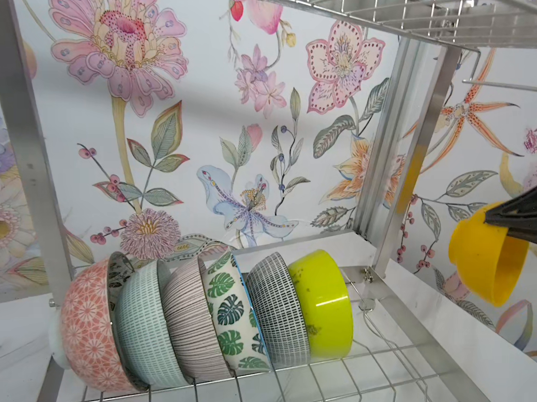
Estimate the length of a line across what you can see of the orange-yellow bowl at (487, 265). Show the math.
True size ≈ 10.0 cm
Edges: (466, 219), (513, 289)
Apparent size = √((513 - 466)² + (289 - 219)²) = 84 px
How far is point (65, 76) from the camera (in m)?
0.38
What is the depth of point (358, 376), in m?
0.38
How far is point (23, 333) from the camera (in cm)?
35.6
